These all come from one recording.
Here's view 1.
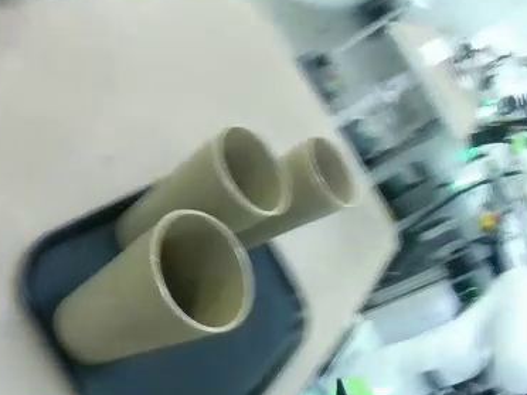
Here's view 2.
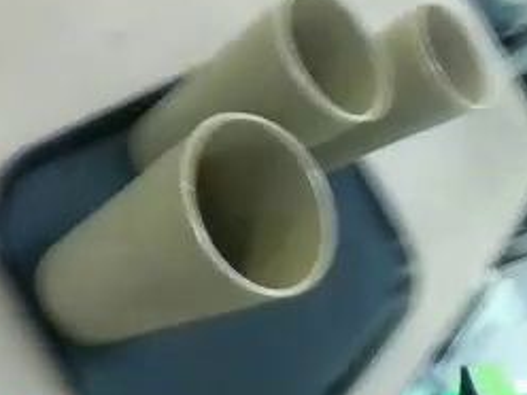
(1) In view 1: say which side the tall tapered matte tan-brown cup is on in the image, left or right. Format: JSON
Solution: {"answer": "left"}
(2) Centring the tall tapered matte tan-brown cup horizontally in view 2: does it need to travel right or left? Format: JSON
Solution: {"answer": "right"}
